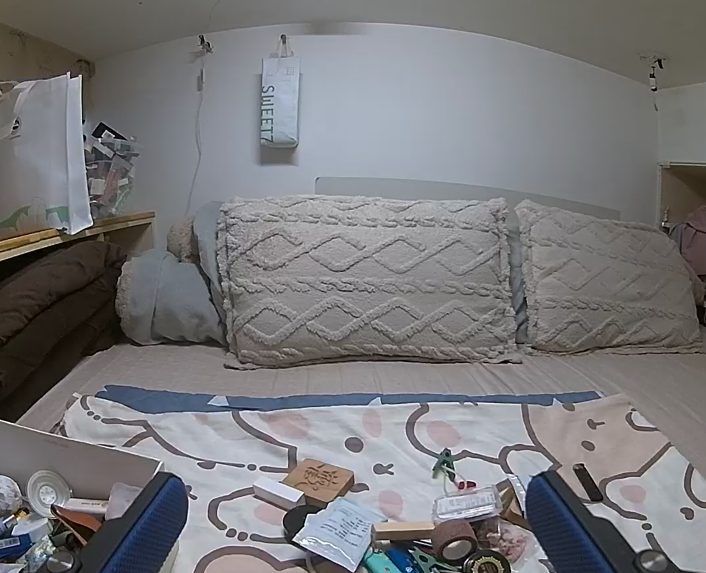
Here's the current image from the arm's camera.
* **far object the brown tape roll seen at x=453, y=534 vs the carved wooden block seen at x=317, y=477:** The carved wooden block.
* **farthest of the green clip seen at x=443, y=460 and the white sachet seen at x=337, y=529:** The green clip.
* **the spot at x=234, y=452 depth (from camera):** 49.6cm.
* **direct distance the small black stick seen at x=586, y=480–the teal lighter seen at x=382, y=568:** 31.1cm.
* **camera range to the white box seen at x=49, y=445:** 30.2cm.
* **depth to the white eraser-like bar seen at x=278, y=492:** 41.0cm.
